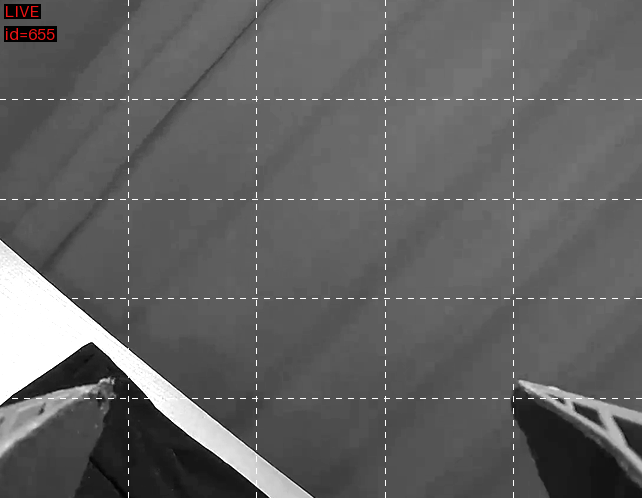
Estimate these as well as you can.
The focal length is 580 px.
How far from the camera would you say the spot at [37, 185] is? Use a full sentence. The spot at [37, 185] sits 969 mm from the camera.
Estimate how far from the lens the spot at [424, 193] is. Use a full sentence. The camera is separated from the spot at [424, 193] by 982 mm.
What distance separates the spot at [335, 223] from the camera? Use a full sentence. The distance from the camera to the spot at [335, 223] is 995 mm.
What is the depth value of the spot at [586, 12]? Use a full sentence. Relative to the camera, the spot at [586, 12] sits at a depth of 912 mm.
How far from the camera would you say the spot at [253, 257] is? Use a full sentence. The depth at the spot at [253, 257] is 1007 mm.
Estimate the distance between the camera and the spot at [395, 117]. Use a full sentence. The depth at the spot at [395, 117] is 954 mm.
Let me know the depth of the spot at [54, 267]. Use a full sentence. From where the picture was taken, the spot at [54, 267] is about 1009 mm away.
